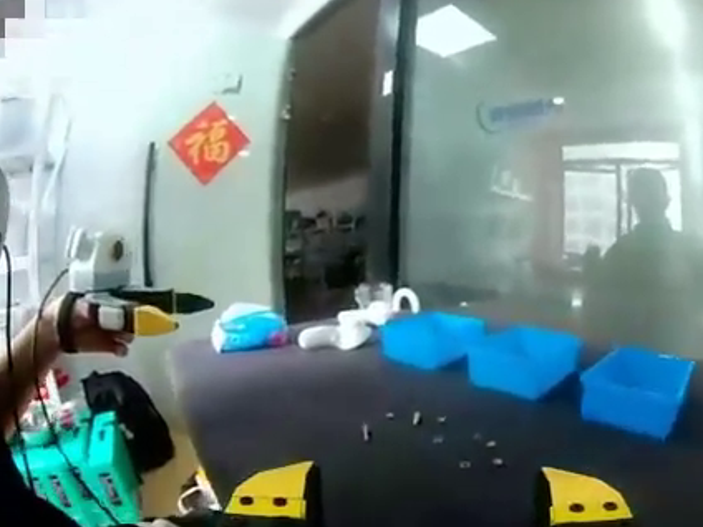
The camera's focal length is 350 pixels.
The depth of the spot at pixel (x=393, y=463) is 27 cm.
A string stretched from the spot at pixel (x=204, y=141) to the spot at pixel (x=277, y=330) would measure 140 cm.
The z-distance from the camera to the spot at pixel (x=314, y=275) is 172 cm.
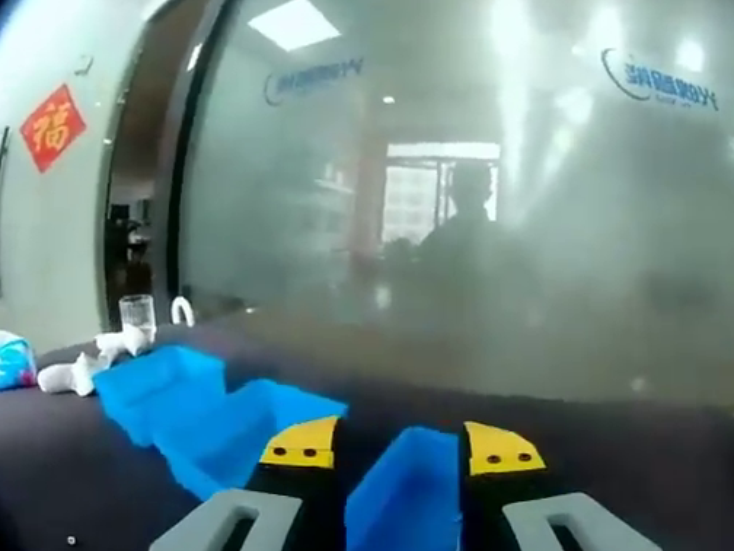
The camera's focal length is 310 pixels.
The depth of the spot at pixel (x=597, y=452) is 23 cm.
A string stretched from the spot at pixel (x=442, y=245) to the spot at pixel (x=558, y=127) would measure 25 cm.
The z-distance from the camera to the spot at pixel (x=558, y=127) is 34 cm.
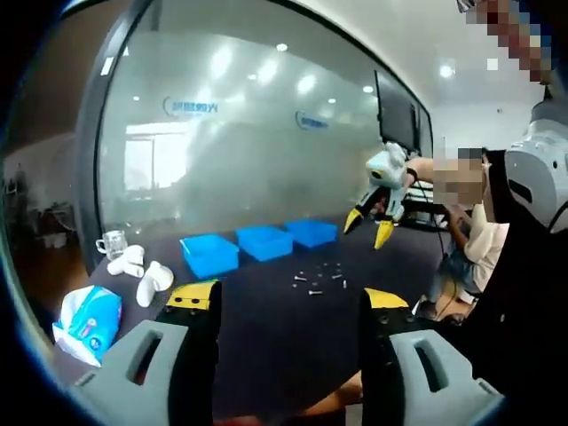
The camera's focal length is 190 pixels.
The depth of the spot at pixel (x=437, y=278) is 30 cm.
A string stretched from the spot at pixel (x=354, y=96) to the spot at pixel (x=324, y=339) would measure 146 cm.
The z-distance from the camera to the spot at pixel (x=354, y=96) is 118 cm.
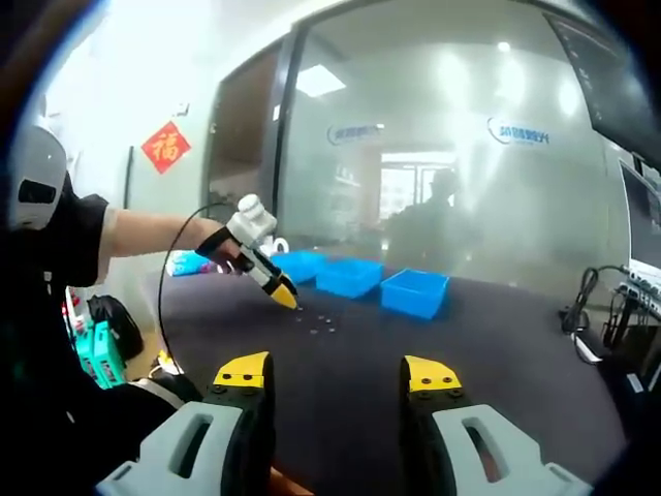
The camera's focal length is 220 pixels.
The depth of the spot at pixel (x=411, y=73) is 61 cm.
A string stretched from the spot at pixel (x=367, y=443) to the spot at pixel (x=211, y=248) would measure 34 cm.
The z-distance from the camera to the spot at pixel (x=202, y=314) is 33 cm.
